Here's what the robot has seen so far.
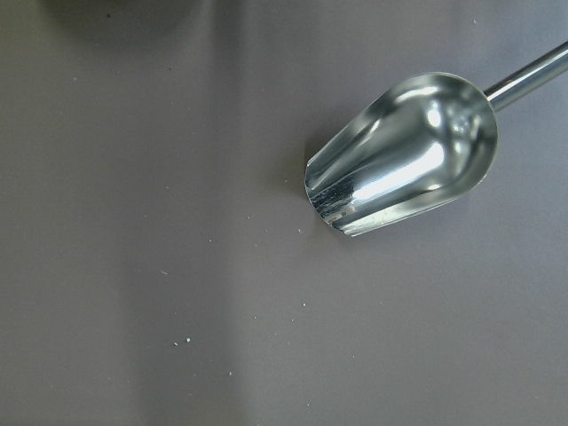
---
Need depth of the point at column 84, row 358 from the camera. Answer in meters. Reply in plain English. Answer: The range from the camera to the point at column 84, row 358 is 0.346 m.
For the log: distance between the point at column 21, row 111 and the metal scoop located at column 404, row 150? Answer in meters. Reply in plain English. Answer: Between the point at column 21, row 111 and the metal scoop located at column 404, row 150, the distance is 0.311 m.
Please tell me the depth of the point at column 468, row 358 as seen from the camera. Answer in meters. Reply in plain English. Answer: The depth of the point at column 468, row 358 is 0.352 m.
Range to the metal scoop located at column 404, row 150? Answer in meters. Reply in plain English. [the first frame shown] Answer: The depth of the metal scoop located at column 404, row 150 is 0.319 m.
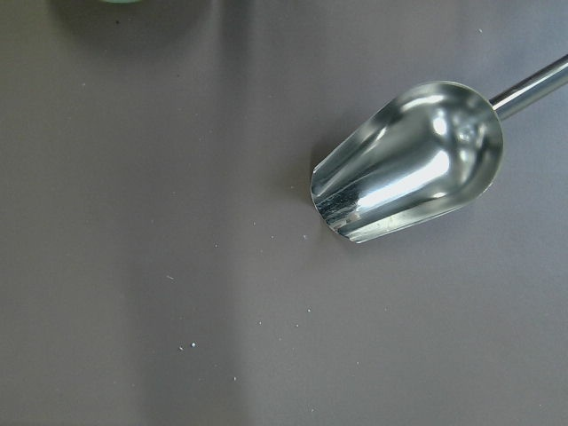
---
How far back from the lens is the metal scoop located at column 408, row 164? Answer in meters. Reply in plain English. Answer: The distance from the camera to the metal scoop located at column 408, row 164 is 0.322 m.
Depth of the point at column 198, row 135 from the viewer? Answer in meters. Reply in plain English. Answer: From the viewpoint of this photo, the point at column 198, row 135 is 0.341 m away.
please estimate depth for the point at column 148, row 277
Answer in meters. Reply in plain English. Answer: The range from the camera to the point at column 148, row 277 is 0.346 m.
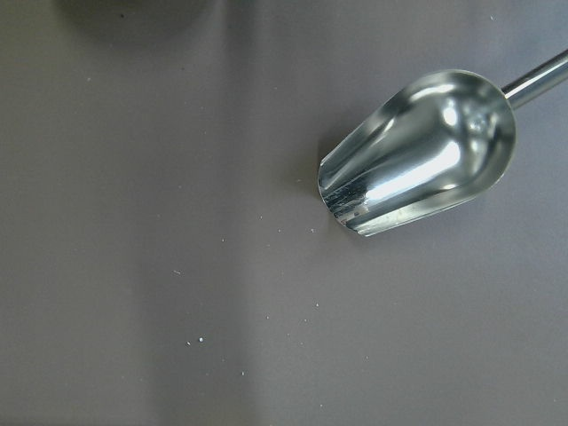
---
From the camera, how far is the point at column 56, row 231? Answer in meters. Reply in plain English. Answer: The point at column 56, row 231 has a depth from the camera of 0.343 m.
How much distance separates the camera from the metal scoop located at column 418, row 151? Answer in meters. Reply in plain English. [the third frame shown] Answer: From the lens, the metal scoop located at column 418, row 151 is about 0.314 m away.
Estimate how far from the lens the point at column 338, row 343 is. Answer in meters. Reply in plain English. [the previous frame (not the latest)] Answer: Along the camera's viewing axis, the point at column 338, row 343 is 0.350 m out.
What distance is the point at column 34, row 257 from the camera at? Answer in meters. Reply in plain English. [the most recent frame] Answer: The scene depth at the point at column 34, row 257 is 0.344 m.
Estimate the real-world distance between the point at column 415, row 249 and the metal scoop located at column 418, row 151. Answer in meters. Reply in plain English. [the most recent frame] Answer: Going straight from the point at column 415, row 249 to the metal scoop located at column 418, row 151 covers 0.083 m.
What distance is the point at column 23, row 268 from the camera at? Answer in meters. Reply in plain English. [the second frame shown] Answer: Relative to the camera, the point at column 23, row 268 sits at a depth of 0.344 m.
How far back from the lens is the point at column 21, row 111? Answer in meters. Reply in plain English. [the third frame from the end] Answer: From the lens, the point at column 21, row 111 is about 0.336 m away.
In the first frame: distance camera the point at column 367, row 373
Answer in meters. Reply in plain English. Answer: The camera sees the point at column 367, row 373 at a depth of 0.351 m.
